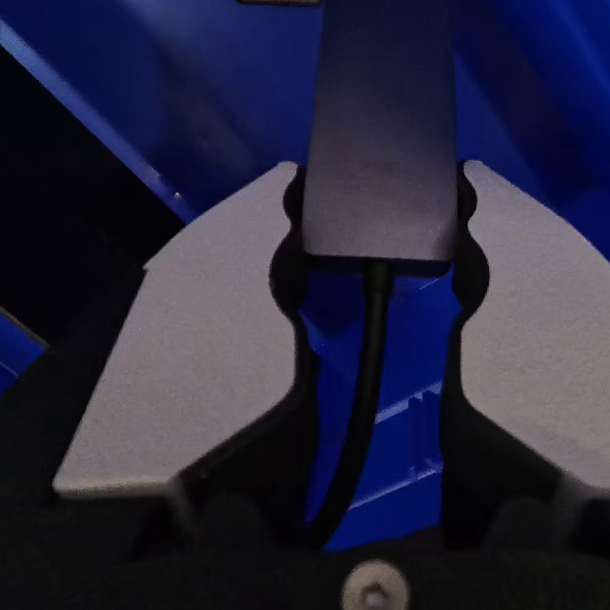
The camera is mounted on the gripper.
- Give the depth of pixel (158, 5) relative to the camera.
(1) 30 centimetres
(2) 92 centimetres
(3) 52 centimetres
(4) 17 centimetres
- (4)
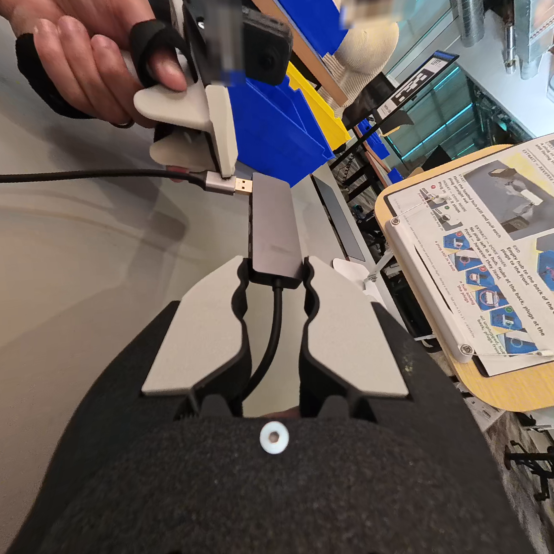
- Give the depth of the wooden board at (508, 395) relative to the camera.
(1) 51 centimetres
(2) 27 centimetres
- (2)
